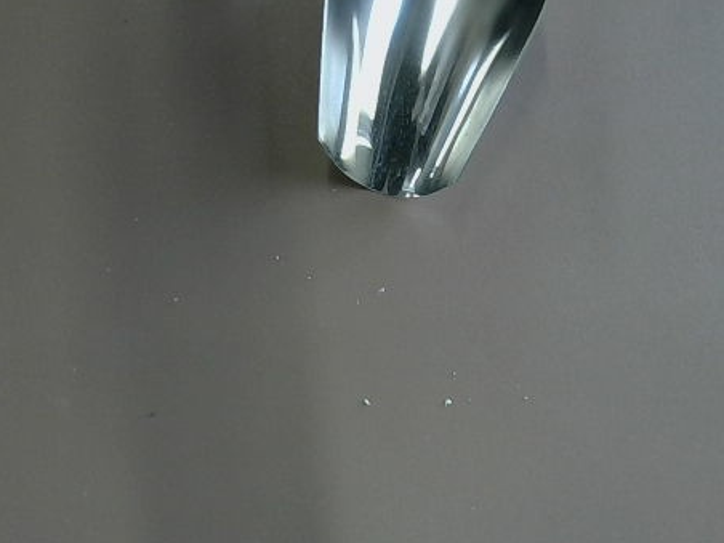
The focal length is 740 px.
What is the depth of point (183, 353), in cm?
36.1
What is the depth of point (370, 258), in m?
0.36
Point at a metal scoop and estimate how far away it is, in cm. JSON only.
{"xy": [434, 0], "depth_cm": 32.9}
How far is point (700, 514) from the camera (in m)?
0.35
